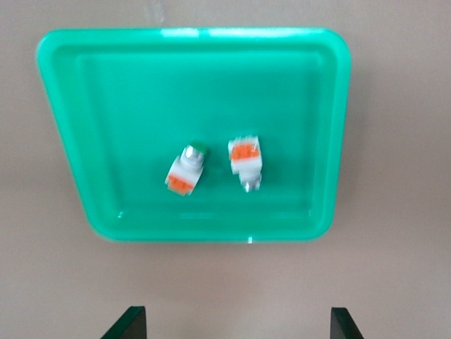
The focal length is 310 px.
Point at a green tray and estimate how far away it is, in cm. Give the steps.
Pixel: (134, 94)
Endpoints: (60, 135), (342, 135)
Apparent size = 342 - 60 = 282 px
True size ≈ 33.1 cm
Depth = focal length · true size / apparent size = 310 · 33.1 / 282 = 36.4 cm
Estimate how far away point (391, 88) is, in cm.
36.5
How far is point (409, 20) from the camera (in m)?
0.33
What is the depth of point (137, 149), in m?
0.40
